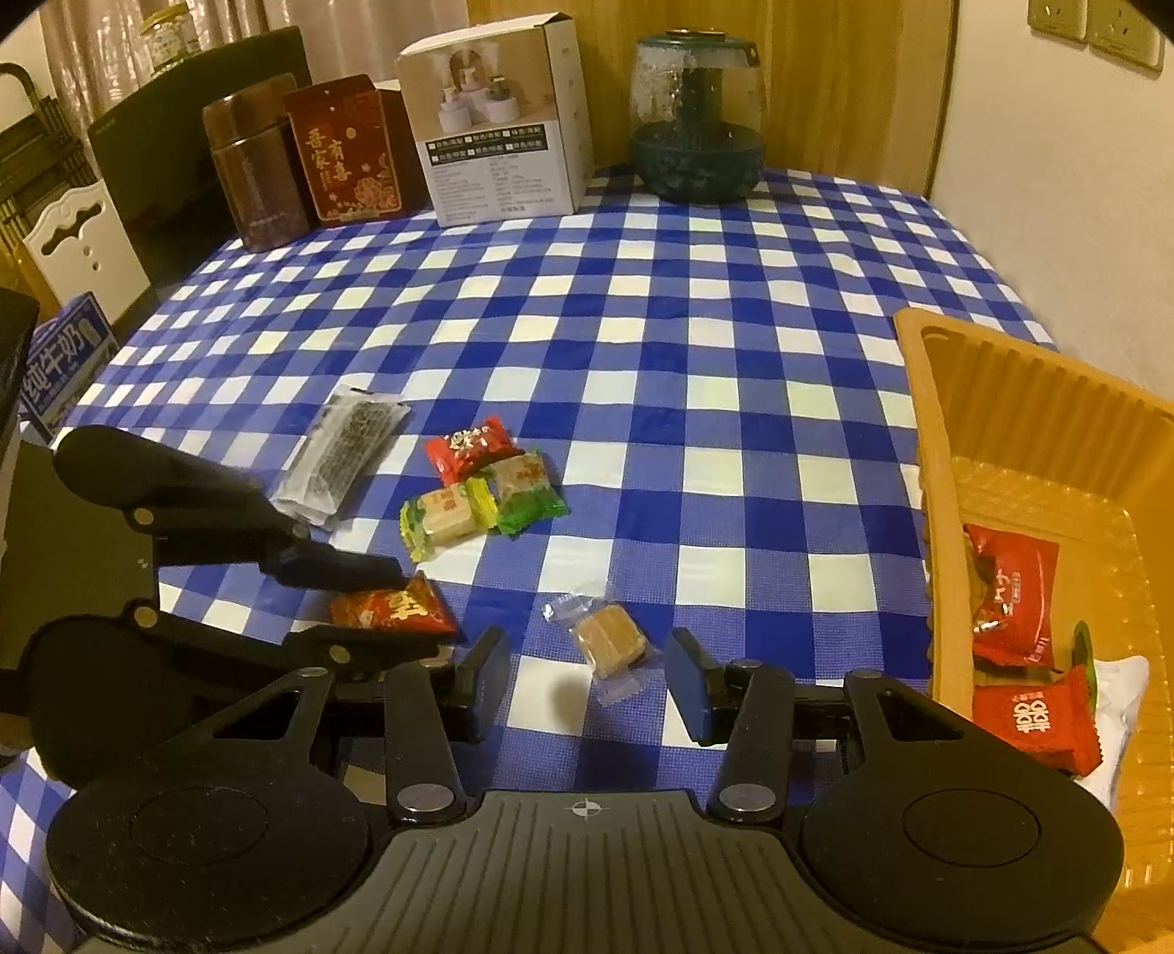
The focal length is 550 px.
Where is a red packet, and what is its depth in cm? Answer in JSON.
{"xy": [458, 455], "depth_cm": 24.8}
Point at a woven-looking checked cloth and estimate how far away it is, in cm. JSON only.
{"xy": [703, 372], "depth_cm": 29.1}
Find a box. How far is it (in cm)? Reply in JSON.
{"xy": [356, 150], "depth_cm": 42.2}
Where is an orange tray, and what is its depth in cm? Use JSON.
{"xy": [1033, 442], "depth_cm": 21.4}
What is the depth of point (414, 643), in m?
0.188
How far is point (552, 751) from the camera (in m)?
0.176
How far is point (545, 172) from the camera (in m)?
0.408
